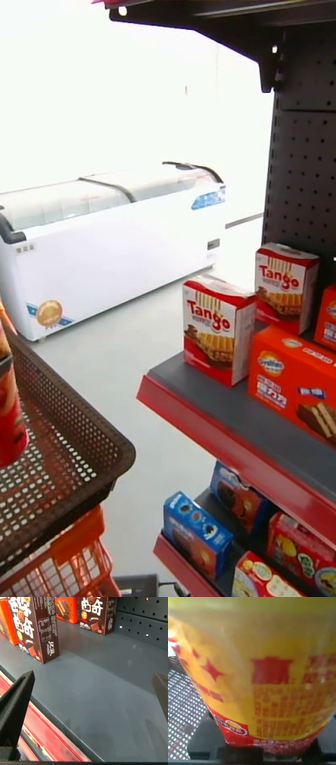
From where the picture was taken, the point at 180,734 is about thirty-nine centimetres away.
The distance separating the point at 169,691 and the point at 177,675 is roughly seven centimetres.
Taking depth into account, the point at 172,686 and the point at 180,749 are twenty-two centimetres apart.
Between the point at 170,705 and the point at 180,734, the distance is ten centimetres.
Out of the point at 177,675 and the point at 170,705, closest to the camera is the point at 170,705.
